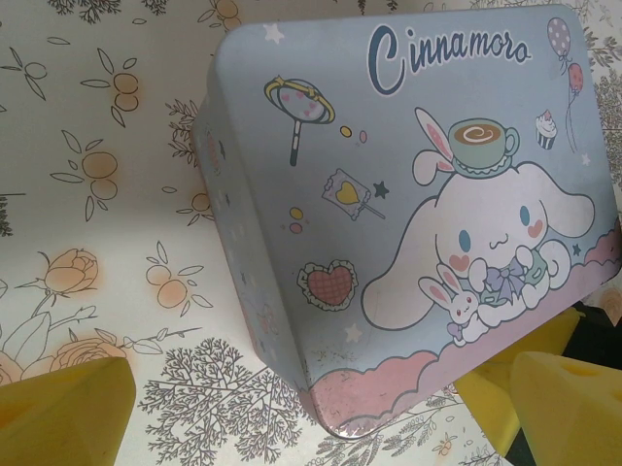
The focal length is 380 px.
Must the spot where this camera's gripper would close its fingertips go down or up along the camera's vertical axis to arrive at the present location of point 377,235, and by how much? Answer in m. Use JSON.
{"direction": "up", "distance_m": 0.034}

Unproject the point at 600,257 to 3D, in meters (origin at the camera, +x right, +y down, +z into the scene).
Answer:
(0.131, 0.011, 0.172)

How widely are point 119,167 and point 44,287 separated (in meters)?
0.06

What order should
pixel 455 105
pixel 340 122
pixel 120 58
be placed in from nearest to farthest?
1. pixel 340 122
2. pixel 455 105
3. pixel 120 58

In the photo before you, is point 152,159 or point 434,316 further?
point 152,159

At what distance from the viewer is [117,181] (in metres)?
0.16

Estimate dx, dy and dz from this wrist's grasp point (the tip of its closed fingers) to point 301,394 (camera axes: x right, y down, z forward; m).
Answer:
(-0.006, 0.017, 0.025)

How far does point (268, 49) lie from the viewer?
0.11 metres

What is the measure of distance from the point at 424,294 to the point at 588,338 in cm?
13.0

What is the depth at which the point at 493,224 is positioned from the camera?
5.64 inches

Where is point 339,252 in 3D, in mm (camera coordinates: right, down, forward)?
(8, 6, 115)

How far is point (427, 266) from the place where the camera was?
12.9 cm

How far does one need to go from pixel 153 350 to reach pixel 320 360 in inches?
3.41

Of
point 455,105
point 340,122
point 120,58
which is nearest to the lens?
point 340,122

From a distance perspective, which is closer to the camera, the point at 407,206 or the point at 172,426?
the point at 407,206

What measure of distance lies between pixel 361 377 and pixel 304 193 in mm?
59

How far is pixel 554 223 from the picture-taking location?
15.9 centimetres

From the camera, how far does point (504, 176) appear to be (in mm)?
147

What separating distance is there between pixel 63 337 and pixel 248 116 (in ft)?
0.38

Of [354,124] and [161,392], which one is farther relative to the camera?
[161,392]

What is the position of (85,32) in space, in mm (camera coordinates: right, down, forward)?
(-95, -83, 154)

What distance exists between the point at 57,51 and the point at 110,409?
0.14 meters

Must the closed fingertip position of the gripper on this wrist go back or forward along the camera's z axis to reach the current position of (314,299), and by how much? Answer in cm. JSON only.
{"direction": "forward", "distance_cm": 1.7}

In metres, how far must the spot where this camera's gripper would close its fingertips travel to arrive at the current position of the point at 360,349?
0.03

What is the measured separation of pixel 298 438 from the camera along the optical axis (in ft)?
0.61

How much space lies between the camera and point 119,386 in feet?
0.29

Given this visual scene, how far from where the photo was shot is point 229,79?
103mm
